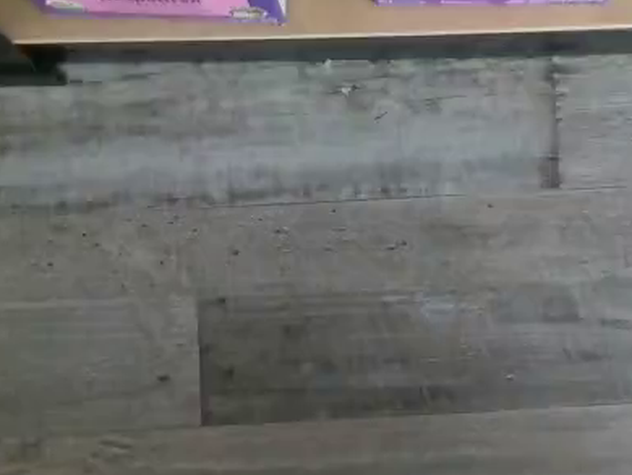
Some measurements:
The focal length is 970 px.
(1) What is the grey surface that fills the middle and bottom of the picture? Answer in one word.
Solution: Floor
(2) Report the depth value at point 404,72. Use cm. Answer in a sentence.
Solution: The camera is 65.4 cm from point 404,72.
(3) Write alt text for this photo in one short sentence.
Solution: Grey wood-look planks scattered with small dark specks, below a tan ledge holding pink and purple packages.
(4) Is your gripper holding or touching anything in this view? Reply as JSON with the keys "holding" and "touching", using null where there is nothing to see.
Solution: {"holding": null, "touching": null}
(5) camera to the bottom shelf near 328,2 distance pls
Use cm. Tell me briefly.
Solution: Somewhere near 59.2 cm.
